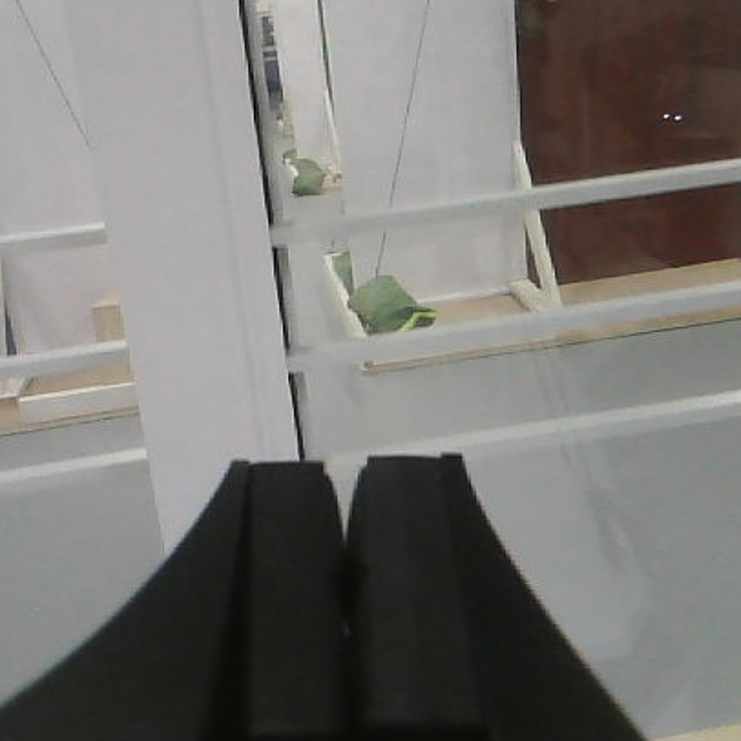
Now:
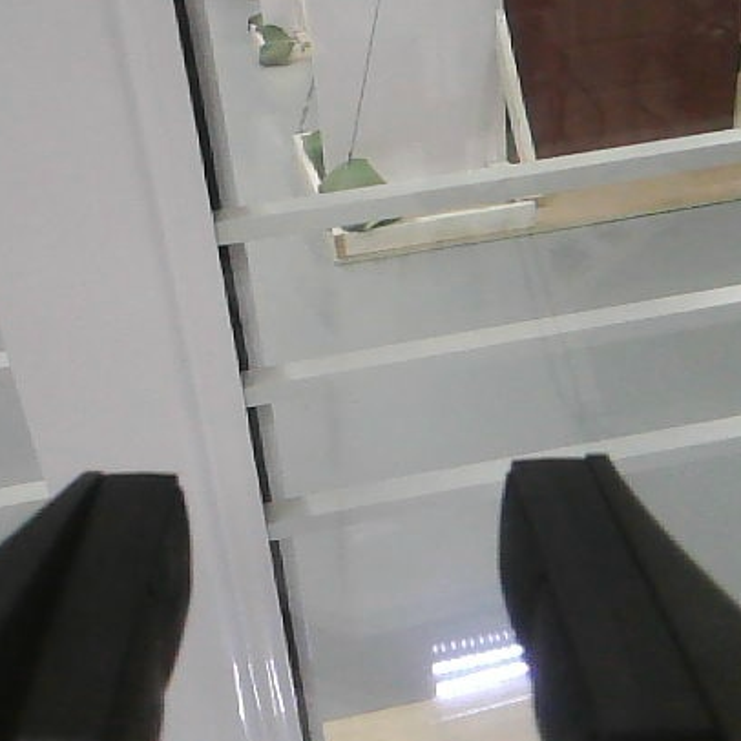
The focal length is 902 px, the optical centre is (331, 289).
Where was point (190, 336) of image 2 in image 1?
[253, 299]
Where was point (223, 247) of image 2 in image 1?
[275, 250]
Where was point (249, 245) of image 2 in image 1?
[295, 244]
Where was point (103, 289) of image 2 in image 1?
[193, 262]
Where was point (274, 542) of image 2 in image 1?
hidden
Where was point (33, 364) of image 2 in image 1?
[142, 315]
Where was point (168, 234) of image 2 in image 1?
[239, 228]
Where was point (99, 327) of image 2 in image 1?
[189, 289]
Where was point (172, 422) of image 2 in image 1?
[237, 366]
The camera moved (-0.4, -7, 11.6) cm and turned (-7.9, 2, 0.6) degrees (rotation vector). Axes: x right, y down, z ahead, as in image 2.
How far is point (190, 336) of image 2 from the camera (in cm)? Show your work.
Match in image 1: (253, 299)
Lens distortion: small
Without the rotation = (253, 299) rotated by (7.9, -2, -0.6) degrees = (220, 175)
Disparity in y = 175 - 336 = -161 px
Pixels from centre = 175 - 289 = -114 px
Depth = (focal length * move down - pixels from centre * move ahead) / disparity = (902 * (-7) - (-114) * 11.6) / (-161) = (-6314 - (-1322.4)) / (-161) = -4991.6 / (-161) = 31.0 cm
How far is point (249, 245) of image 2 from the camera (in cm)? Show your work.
Match in image 1: (295, 244)
Lens distortion: small
Without the rotation = (295, 244) rotated by (7.9, -2, -0.6) degrees = (261, 118)
Disparity in y = 118 - 245 = -127 px
Pixels from centre = 118 - 289 = -171 px
Depth = (focal length * move down - pixels from centre * move ahead) / disparity = (902 * (-7) - (-171) * 11.6) / (-127) = (-6314 - (-1983.6)) / (-127) = -4330.4 / (-127) = 34.1 cm
